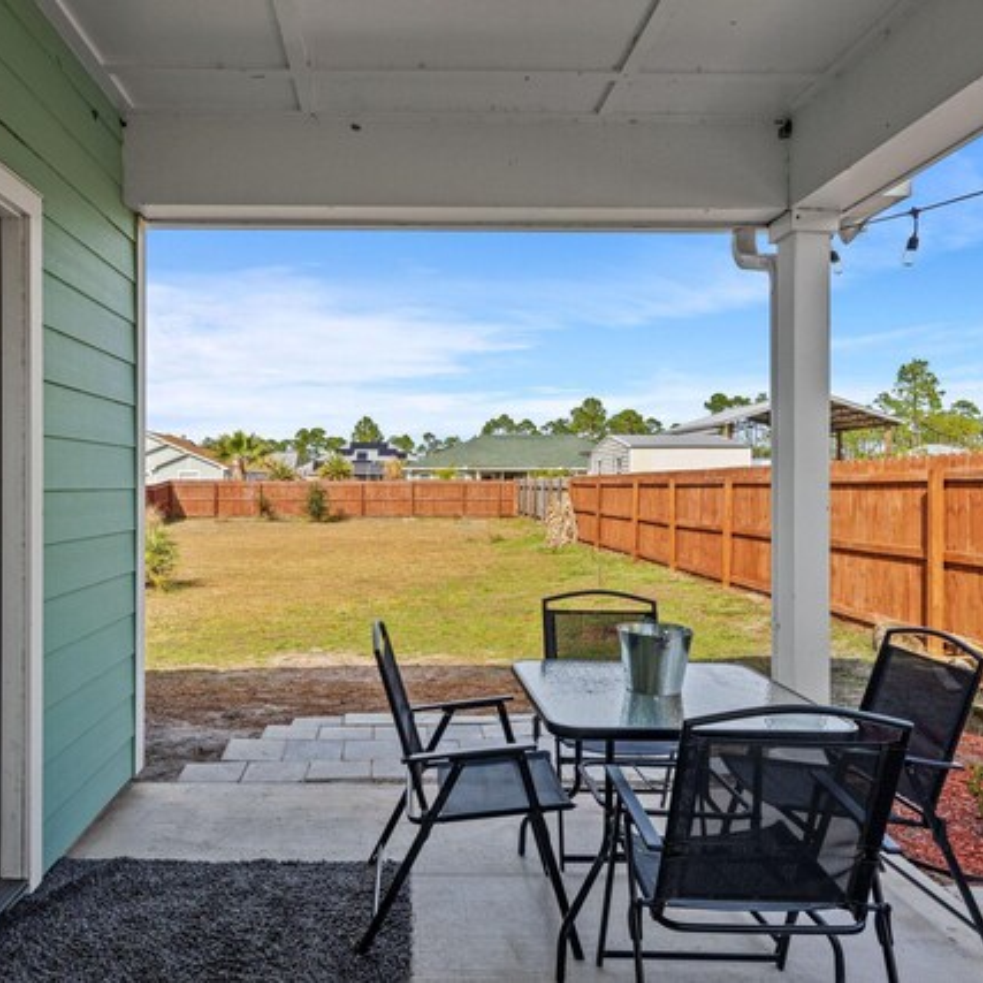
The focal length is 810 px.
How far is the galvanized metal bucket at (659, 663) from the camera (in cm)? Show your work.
Edge pixels: (655, 622), (655, 697)
Real size ≈ 21.4 cm
Size in the image = 697 − 622 = 75 px
Distance from the camera = focal length × real size / size in the image = 810 × 21.4 / 75 = 231.1 cm
